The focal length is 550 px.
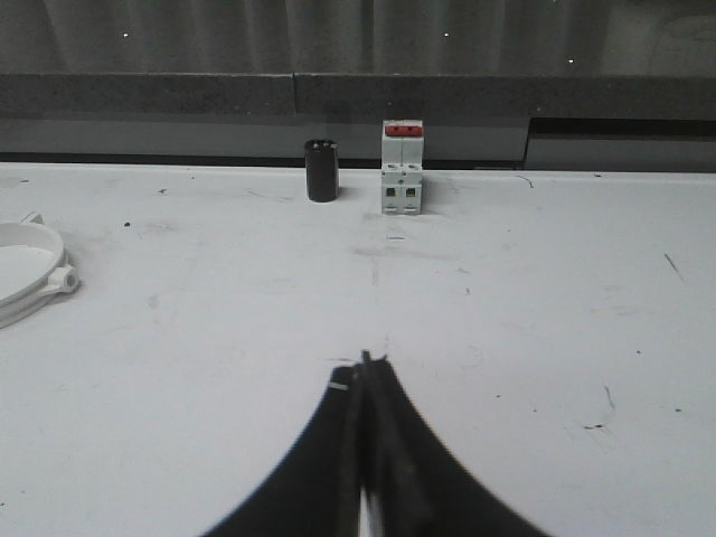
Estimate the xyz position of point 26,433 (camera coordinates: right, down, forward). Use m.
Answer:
(-0.176, 0.096, 0.299)

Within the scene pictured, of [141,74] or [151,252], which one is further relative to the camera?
[141,74]

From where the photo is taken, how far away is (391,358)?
13.52 inches

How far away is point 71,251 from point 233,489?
0.907 ft

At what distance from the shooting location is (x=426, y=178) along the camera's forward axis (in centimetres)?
55.1

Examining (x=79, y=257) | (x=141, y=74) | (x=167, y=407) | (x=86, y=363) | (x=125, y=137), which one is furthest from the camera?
(x=125, y=137)

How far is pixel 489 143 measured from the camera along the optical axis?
1.826 feet

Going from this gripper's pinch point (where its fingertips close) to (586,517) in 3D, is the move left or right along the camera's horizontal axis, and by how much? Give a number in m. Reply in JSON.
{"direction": "right", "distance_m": 0.104}

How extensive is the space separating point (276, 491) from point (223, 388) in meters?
0.27

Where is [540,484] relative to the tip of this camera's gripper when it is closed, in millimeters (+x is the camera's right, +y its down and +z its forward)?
(88, 80, 154)

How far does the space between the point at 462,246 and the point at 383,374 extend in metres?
0.35

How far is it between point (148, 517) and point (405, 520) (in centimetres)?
23.8

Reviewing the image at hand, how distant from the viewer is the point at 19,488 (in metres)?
0.27

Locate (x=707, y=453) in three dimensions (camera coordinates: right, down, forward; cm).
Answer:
(18.0, 10.1, 28.3)

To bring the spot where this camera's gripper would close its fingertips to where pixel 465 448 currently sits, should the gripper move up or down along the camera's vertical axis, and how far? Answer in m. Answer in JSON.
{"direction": "down", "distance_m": 0.068}

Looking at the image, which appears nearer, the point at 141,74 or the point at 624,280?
the point at 624,280

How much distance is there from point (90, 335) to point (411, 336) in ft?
0.69

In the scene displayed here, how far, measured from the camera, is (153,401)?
0.32 meters

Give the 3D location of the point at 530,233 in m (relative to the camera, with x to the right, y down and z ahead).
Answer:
(0.148, -0.019, 0.462)

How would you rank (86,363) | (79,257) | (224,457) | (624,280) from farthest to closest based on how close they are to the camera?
1. (79,257)
2. (624,280)
3. (86,363)
4. (224,457)

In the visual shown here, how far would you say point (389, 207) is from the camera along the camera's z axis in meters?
0.49

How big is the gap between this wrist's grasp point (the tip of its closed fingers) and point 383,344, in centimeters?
23.9

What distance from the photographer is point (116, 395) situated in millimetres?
321

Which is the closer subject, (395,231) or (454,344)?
(454,344)

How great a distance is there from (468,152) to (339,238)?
18.9 cm

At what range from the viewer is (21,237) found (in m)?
0.46

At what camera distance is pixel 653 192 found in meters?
0.52
